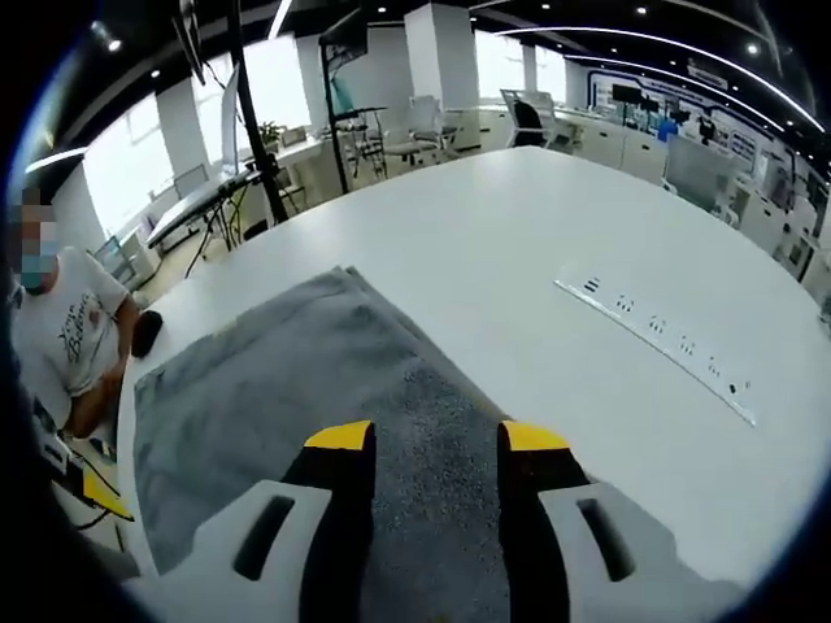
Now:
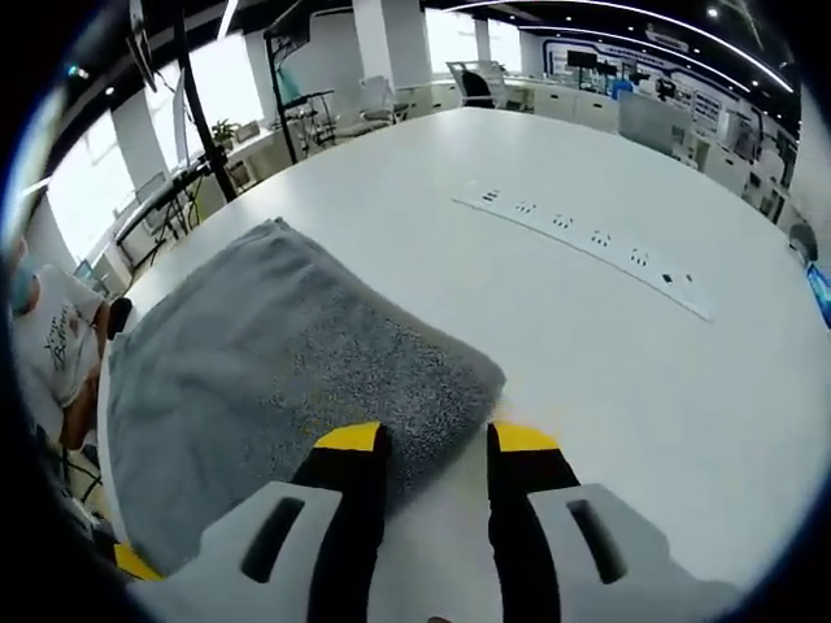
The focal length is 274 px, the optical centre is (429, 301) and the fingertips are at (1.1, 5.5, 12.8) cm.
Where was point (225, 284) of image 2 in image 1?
[287, 340]
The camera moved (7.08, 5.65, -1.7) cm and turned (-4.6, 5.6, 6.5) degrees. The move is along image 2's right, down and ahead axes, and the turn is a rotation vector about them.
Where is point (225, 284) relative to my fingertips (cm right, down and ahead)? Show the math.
In image 1: (287, 340)
Lens distortion: too large to triangulate
Depth ~ 23.7 cm
Right of the camera ~ -22.3 cm
Down from the camera ~ -1.8 cm
Offset = (right, down, depth) - fingertips = (-22.3, -1.8, 23.7) - (1.1, 5.5, 12.8) = (-23.4, -7.3, 10.9) cm
Between the fingers? no
